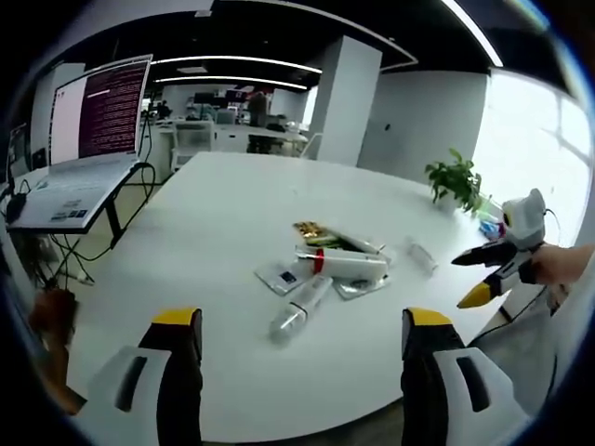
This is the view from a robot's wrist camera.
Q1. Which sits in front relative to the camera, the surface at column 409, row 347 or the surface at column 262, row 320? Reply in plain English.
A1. Of the two, the surface at column 409, row 347 and the surface at column 262, row 320, the one nearest the camera is the surface at column 409, row 347.

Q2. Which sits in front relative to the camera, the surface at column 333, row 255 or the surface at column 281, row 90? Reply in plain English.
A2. Of the two, the surface at column 333, row 255 and the surface at column 281, row 90, the one nearest the camera is the surface at column 333, row 255.

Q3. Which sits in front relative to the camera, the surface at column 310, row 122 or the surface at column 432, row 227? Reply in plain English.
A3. Of the two, the surface at column 310, row 122 and the surface at column 432, row 227, the one nearest the camera is the surface at column 432, row 227.

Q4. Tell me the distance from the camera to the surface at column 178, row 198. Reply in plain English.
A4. The range from the camera to the surface at column 178, row 198 is 18.6 inches.

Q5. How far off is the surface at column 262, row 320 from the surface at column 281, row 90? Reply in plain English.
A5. The distance separating the surface at column 281, row 90 and the surface at column 262, row 320 is roughly 262.4 inches.

